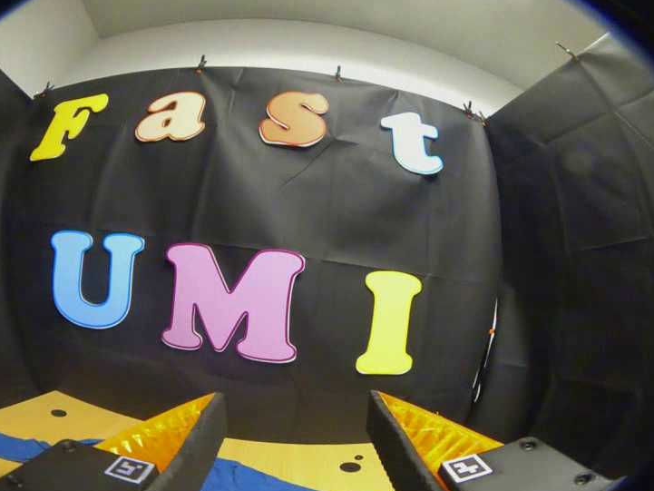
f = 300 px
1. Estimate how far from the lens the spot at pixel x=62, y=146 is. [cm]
About 62.8 cm.
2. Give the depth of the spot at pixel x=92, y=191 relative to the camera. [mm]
It's about 628 mm away.
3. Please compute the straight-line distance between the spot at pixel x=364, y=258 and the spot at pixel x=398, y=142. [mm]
462 mm or so.
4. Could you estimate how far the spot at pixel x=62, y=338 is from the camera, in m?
I'd say 0.534 m.
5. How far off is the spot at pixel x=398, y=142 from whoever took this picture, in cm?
Somewhere near 87.9 cm.
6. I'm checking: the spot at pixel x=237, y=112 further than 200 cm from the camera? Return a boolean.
False
